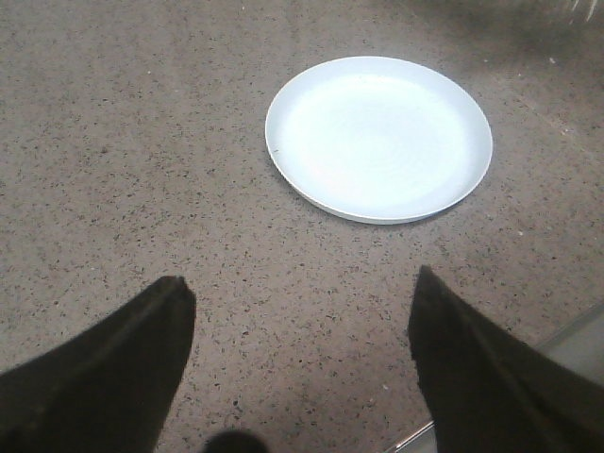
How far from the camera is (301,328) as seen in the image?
0.978 ft

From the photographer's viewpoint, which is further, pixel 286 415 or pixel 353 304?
pixel 353 304

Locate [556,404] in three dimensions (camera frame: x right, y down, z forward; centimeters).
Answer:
(3.6, 2.8, 6.6)

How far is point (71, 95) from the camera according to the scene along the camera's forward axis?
1.394ft

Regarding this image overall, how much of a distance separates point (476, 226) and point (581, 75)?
224 mm

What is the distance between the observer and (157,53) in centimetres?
46.4

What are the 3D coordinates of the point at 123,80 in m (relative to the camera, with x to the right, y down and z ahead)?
(-0.169, -0.117, 0.438)

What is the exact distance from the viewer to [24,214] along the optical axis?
34.7cm

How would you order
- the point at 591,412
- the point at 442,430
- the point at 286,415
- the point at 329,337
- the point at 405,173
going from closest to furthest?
the point at 591,412, the point at 442,430, the point at 286,415, the point at 329,337, the point at 405,173

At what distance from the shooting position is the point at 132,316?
90mm

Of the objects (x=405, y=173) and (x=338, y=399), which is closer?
(x=338, y=399)

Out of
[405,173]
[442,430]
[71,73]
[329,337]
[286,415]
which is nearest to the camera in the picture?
[442,430]

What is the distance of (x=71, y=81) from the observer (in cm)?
43.6

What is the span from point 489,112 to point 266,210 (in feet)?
0.736

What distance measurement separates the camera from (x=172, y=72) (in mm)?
447

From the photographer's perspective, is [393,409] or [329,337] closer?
[393,409]

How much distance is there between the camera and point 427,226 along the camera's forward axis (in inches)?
13.57

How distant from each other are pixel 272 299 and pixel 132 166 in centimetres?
16.5

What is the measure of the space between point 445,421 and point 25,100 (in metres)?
0.451

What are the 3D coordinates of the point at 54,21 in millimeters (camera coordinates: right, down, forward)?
(-264, -195, 495)

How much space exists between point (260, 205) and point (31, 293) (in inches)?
6.52

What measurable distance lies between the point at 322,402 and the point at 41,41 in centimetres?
44.4

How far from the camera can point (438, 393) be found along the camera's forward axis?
9.9 centimetres
